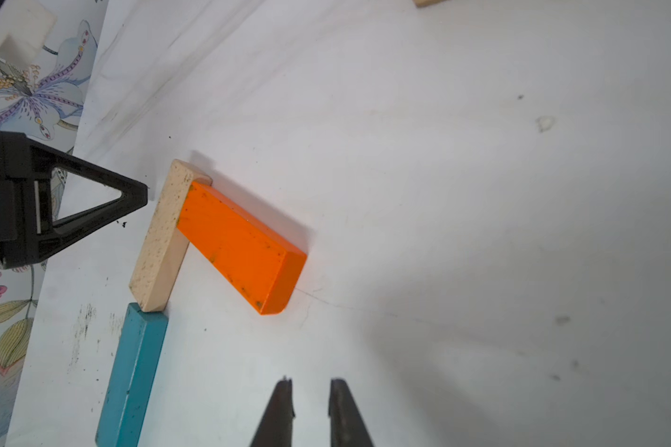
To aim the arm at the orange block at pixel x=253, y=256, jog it 25 mm to the left and 12 mm up.
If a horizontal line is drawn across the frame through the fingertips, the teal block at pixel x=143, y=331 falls above it.
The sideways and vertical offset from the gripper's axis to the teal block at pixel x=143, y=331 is 99 mm to the left and 52 mm down.
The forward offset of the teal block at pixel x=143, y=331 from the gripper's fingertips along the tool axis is 79 mm.
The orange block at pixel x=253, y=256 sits 140 mm from the camera.
